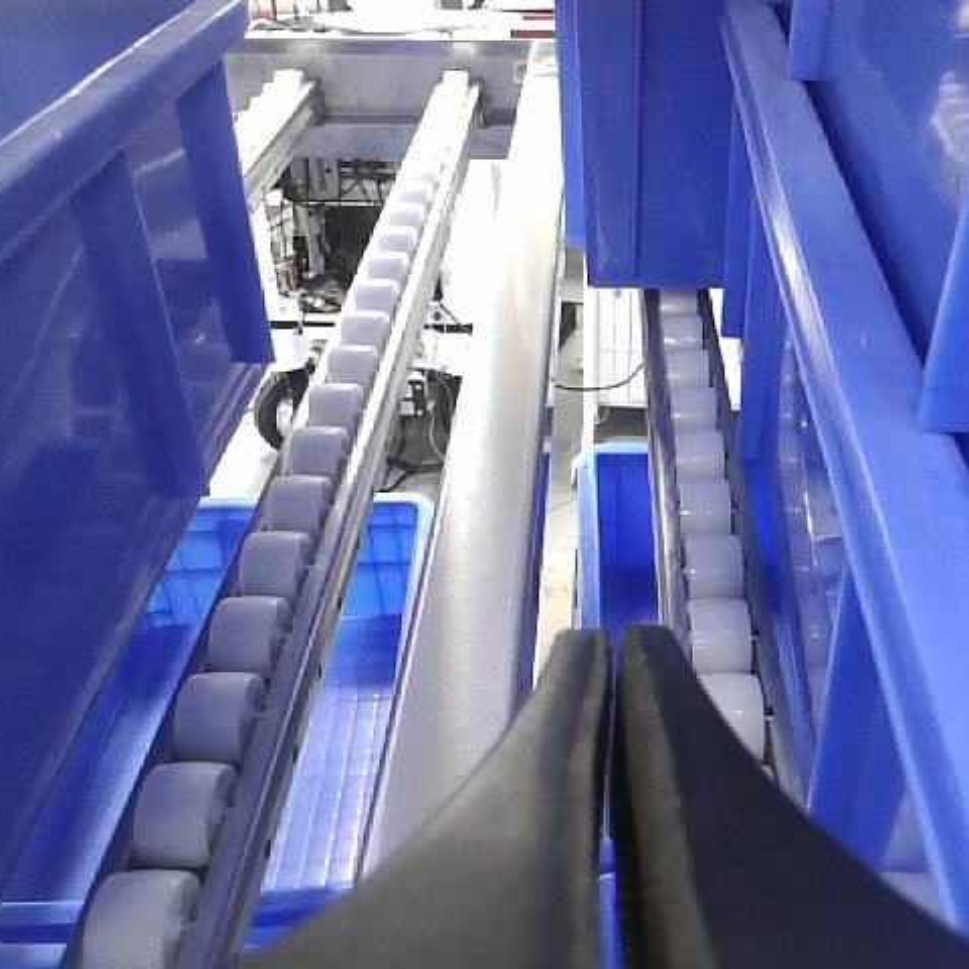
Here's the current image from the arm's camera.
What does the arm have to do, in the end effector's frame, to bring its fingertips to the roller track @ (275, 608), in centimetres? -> left: 12.1 / down: 11.3 / forward: 21.9
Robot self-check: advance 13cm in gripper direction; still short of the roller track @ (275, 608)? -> yes
